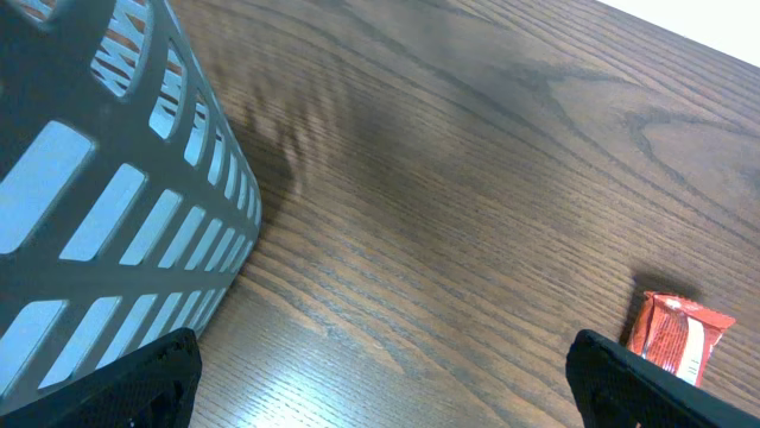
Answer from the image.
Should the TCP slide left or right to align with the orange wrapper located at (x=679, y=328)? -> right
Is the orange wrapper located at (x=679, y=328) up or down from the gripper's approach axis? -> down
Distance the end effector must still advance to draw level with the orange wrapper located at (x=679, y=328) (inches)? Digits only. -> 4.6
